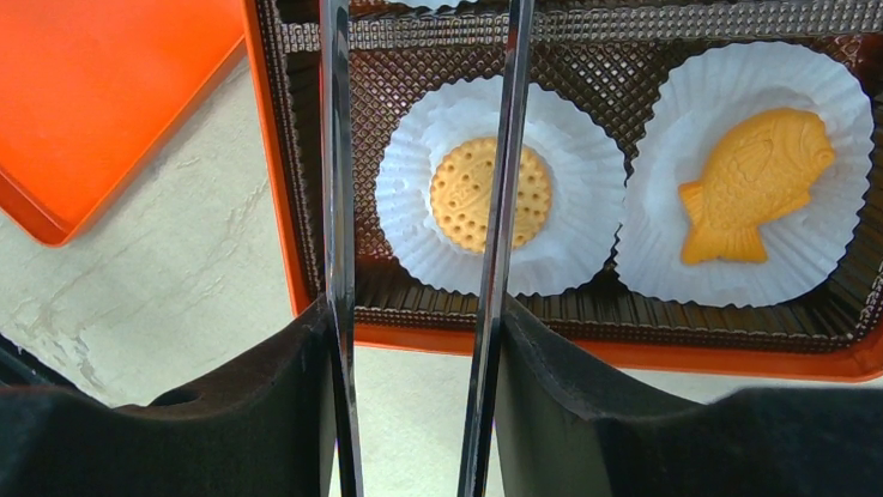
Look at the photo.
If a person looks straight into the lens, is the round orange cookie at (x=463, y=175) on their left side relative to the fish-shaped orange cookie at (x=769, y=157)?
No
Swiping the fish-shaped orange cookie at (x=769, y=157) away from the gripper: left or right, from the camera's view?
Right
